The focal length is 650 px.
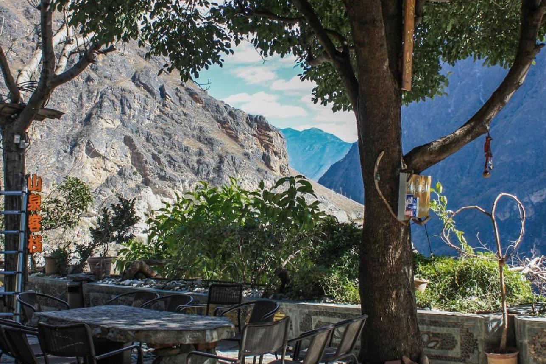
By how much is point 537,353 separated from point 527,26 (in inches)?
119

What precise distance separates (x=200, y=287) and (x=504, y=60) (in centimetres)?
504

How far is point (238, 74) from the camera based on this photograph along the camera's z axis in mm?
34823

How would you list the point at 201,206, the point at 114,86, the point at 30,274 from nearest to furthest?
1. the point at 201,206
2. the point at 30,274
3. the point at 114,86

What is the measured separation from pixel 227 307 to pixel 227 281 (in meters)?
2.72

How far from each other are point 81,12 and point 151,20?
169cm

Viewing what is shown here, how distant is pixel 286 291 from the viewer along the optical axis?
7812 mm

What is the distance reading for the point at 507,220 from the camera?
78.4m

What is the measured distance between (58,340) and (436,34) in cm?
604

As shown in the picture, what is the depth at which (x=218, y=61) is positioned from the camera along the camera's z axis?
797cm

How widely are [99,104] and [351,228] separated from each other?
57801mm

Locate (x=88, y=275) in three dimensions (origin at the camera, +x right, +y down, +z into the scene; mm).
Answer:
(-3058, 1544, 10774)

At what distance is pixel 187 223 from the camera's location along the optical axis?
351 inches

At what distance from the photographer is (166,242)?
32.2ft

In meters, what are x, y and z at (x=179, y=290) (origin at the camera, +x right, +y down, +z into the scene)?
(-1.24, 1.44, 8.65)

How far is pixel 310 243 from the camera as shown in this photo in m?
8.30

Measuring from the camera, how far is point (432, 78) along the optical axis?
8521mm

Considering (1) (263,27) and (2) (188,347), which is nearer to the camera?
(2) (188,347)

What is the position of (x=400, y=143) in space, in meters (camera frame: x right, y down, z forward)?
(1.21, -0.37, 6.12)

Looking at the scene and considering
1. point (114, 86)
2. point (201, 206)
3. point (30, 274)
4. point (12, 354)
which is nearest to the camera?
point (12, 354)

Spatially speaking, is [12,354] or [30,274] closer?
[12,354]

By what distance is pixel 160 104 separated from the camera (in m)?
68.2

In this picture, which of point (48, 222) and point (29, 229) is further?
point (48, 222)
